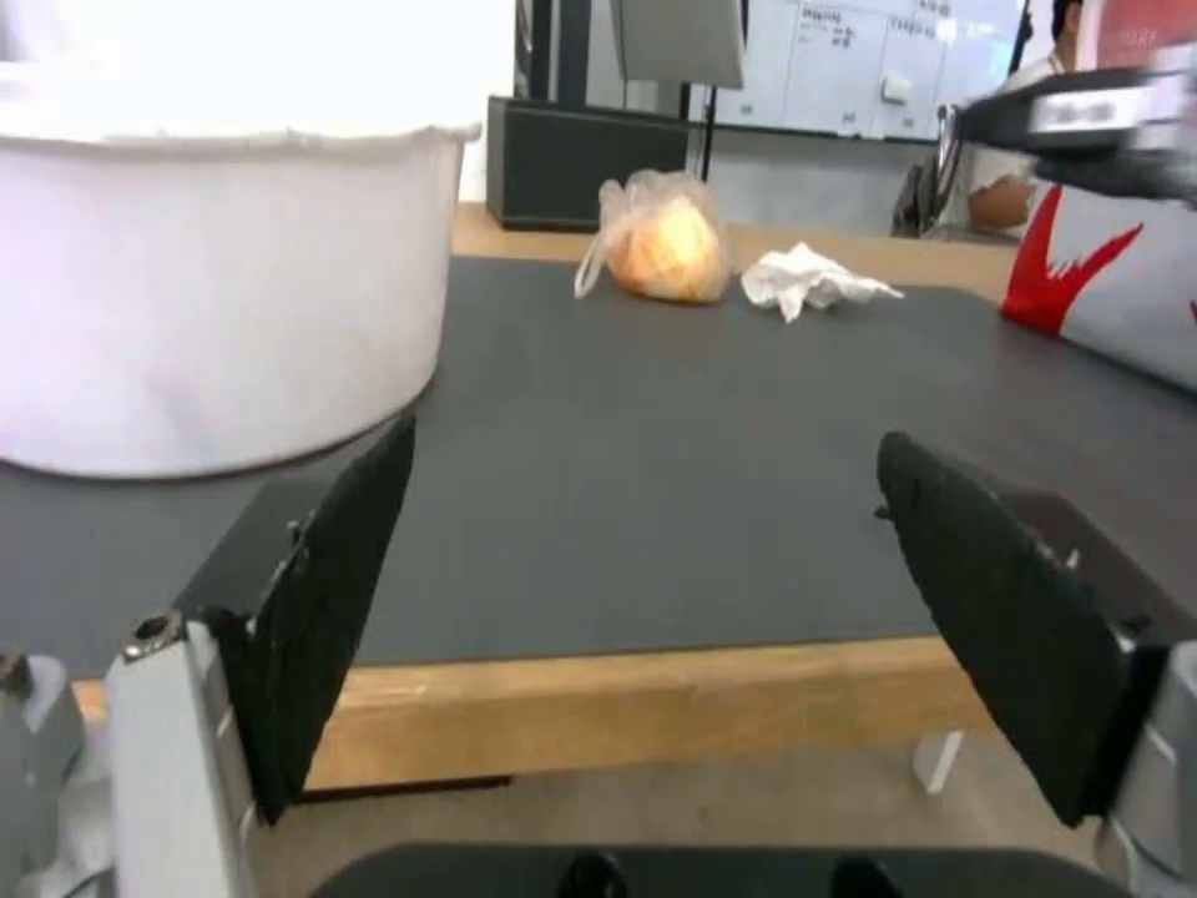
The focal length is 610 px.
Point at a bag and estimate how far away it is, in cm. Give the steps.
Position in the image: (662, 241)
Opposite edges: (599, 232), (728, 239)
Size in the image = √((728 - 599)² + (239 - 232)²) = 129 px
Physical size ≈ 9.9 cm
Distance = focal length × physical size / size in the image = 610 × 9.9 / 129 = 46.8 cm
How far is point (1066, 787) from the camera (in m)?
0.079
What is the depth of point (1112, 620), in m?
0.073
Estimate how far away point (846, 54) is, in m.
2.794
